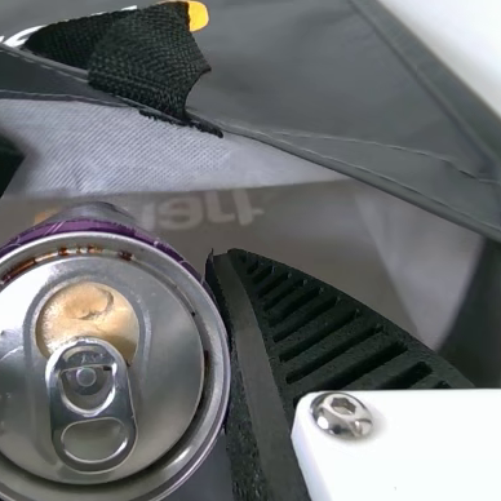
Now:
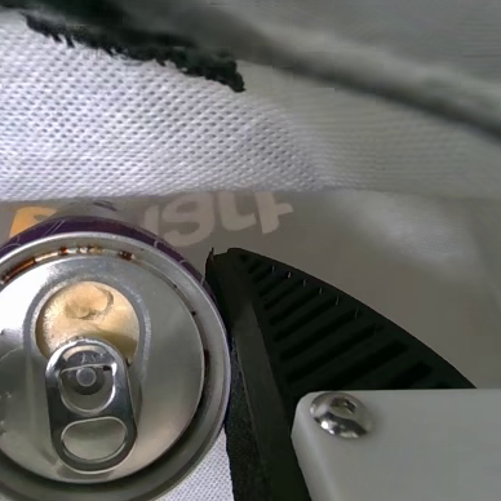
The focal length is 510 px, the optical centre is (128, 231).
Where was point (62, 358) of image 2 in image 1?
moved
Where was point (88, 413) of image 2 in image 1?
moved
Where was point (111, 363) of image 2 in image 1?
moved
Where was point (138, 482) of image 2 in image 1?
on the gripper
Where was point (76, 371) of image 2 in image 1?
moved
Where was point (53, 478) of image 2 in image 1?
moved
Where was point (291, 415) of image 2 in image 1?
on the gripper
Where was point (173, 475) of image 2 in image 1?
on the gripper
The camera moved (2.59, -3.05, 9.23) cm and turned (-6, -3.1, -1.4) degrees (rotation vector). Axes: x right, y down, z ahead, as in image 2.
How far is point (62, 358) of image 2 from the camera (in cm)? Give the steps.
Match in image 1: it moved, so can't triangulate
Estimated depth ≈ 9.1 cm
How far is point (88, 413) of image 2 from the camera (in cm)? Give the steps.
Match in image 1: it moved, so can't triangulate
Estimated depth ≈ 9.0 cm
